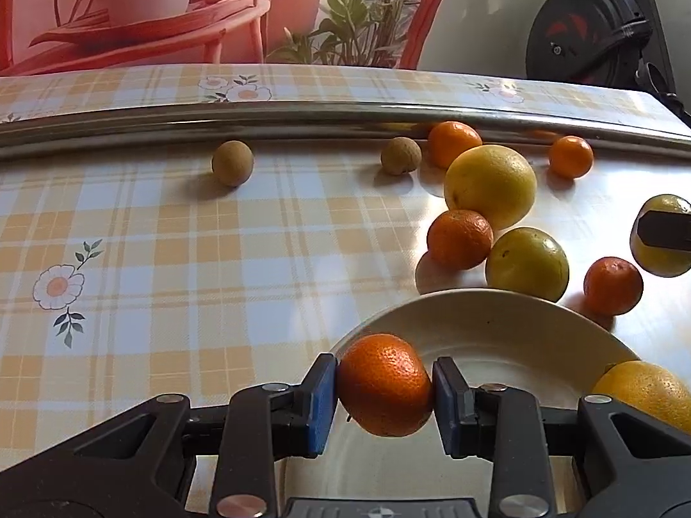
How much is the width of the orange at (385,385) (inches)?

Approximately 1.1 in.

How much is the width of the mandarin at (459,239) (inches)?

Approximately 1.5 in.

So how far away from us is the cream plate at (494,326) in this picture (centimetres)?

Approximately 23.7 cm.

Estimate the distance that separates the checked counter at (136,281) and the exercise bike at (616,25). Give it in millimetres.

Approximately 1288 mm.

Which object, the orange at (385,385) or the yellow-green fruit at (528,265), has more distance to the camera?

The yellow-green fruit.

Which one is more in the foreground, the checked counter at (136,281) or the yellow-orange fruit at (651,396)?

The yellow-orange fruit.

